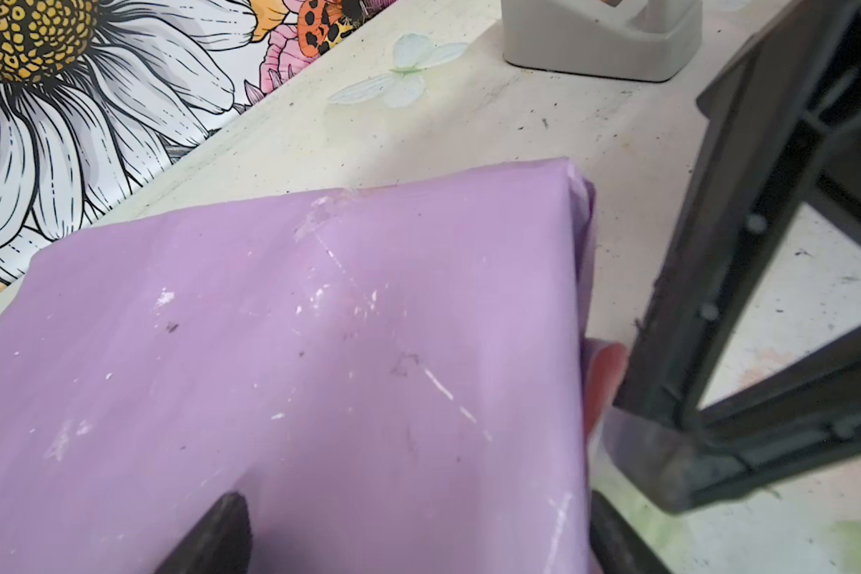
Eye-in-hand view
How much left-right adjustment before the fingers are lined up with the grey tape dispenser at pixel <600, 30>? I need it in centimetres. 11cm right
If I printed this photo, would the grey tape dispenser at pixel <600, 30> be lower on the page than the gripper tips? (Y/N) N
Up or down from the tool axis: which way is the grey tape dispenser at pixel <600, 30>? up
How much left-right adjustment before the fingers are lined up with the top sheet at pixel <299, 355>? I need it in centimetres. 3cm left
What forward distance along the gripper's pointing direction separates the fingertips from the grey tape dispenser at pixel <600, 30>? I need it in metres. around 0.25m
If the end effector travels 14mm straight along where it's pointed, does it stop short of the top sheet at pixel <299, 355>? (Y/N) Y
